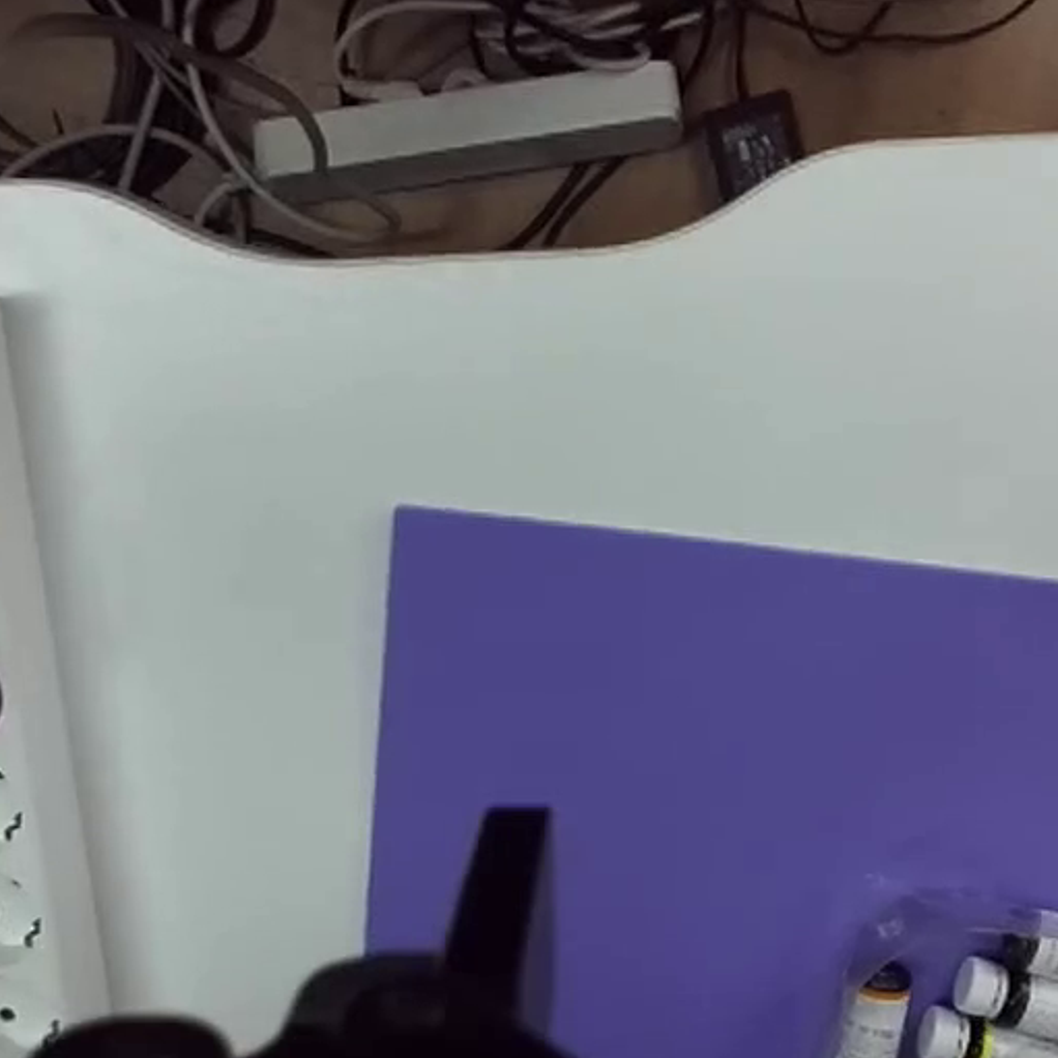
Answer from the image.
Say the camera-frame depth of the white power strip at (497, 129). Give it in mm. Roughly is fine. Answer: 1235
